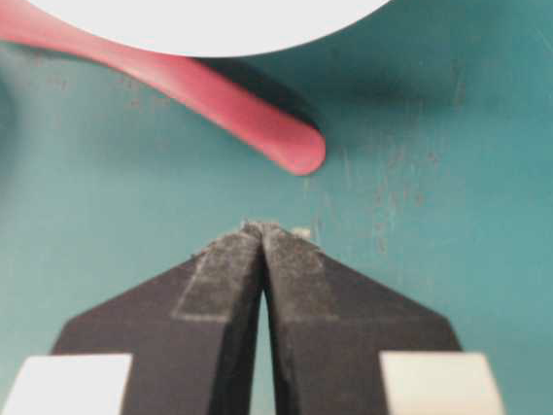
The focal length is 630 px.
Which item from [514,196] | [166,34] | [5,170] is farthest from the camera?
[514,196]

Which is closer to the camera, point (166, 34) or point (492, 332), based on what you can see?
point (166, 34)

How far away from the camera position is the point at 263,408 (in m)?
0.236

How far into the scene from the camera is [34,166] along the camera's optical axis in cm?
21.5

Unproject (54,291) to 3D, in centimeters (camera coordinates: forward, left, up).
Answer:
(22.0, 7.7, -2.9)

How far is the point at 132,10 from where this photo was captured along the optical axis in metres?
0.159

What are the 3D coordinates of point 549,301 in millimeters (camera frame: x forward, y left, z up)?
(253, -109, -38)

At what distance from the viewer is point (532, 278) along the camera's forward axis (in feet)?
0.821

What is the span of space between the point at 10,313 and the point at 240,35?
0.131 meters

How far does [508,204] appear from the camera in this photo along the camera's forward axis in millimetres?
245

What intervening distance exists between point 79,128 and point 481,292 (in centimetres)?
16.2

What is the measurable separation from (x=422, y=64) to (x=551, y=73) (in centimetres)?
5.2

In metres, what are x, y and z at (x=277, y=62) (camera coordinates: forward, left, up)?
(0.224, 0.000, 0.051)

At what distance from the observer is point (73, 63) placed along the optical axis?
0.213m

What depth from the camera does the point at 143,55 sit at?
0.213 metres

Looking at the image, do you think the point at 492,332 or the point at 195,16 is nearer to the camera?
the point at 195,16

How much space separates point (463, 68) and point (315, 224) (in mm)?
80

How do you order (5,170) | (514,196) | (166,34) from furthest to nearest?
1. (514,196)
2. (5,170)
3. (166,34)

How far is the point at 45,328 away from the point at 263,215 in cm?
8.7

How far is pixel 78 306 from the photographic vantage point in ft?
0.729

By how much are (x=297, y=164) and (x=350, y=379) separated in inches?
6.20

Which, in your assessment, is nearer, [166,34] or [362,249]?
[166,34]

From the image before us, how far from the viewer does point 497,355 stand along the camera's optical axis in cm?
25.1
